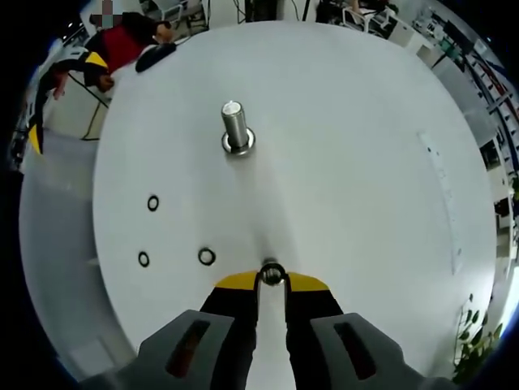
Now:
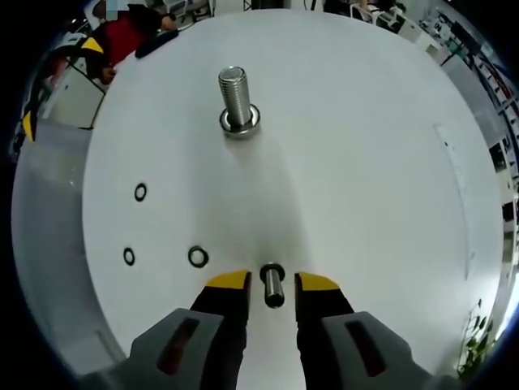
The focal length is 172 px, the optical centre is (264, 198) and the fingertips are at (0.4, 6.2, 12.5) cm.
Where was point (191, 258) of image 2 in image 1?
[201, 258]
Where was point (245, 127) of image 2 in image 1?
[243, 148]
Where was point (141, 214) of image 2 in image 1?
[153, 222]
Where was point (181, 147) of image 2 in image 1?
[187, 163]
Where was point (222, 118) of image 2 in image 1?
[223, 140]
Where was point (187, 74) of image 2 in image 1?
[188, 92]
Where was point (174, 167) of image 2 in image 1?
[182, 181]
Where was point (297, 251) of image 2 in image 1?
[292, 252]
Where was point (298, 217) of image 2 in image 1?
[290, 222]
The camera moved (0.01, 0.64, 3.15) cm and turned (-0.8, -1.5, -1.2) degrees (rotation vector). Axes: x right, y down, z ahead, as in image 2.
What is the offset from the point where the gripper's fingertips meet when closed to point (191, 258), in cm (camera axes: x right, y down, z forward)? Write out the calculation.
Match in image 1: (201, 258)
Lens distortion: noticeable, but triangulation still works here
Without the rotation = (201, 258) rotated by (0.8, 1.5, 1.2) degrees = (205, 254)
Shift in x = 205 - 191 = 14 px
Pixels from centre = 205 - 264 = -59 px
Depth = (focal length × move right - pixels from centre × move ahead) / shift = (172 × 0.01 - (-59) × 3.15) / 14 = (1.72 - (-185.85)) / 14 = 187.57 / 14 = 13.4 cm
Right of the camera ≈ -6.3 cm
Down from the camera ≈ 5.2 cm
From the fingertips = (right, down, depth) - fingertips = (-6.3, 5.2, 13.4) - (0.4, 6.2, 12.5) = (-6.7, -1.0, 0.9) cm
Would the fingertips close on that exact spot? no
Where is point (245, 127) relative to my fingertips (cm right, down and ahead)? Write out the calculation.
Match in image 1: (243, 148)
Lens distortion: too large to triangulate
Depth ≈ 13.5 cm
Right of the camera ≈ -1.6 cm
Down from the camera ≈ -6.0 cm
From the fingertips = (right, down, depth) - fingertips = (-1.6, -6.0, 13.5) - (0.4, 6.2, 12.5) = (-2.0, -12.2, 1.0) cm
Would the fingertips close on that exact spot? no
